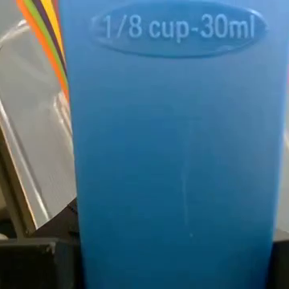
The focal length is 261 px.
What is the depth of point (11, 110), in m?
0.27
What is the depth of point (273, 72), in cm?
5.2
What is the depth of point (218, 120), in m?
0.05
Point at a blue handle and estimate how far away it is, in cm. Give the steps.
Pixel: (177, 136)
Endpoints: (74, 144), (282, 144)
Apparent size = 282 - 74 = 208 px
True size ≈ 4.3 cm
Distance from the camera = focal length × true size / apparent size = 261 × 4.3 / 208 = 5.4 cm
